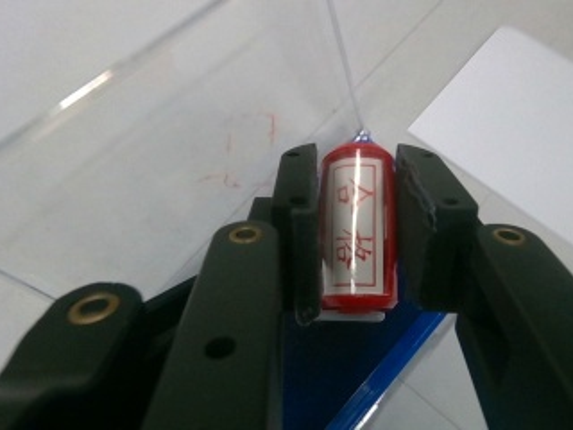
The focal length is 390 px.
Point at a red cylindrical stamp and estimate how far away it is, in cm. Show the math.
Location: (357, 221)
Edge pixels: (356, 142), (360, 312)
Span in the image = √((360 - 356)² + (312 - 142)²) = 170 px
True span ≈ 4.7 cm
Depth = focal length × true span / span in the image = 390 × 4.7 / 170 = 10.8 cm
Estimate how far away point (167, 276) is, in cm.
17.7
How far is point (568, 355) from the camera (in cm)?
5.2
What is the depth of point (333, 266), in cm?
10.2
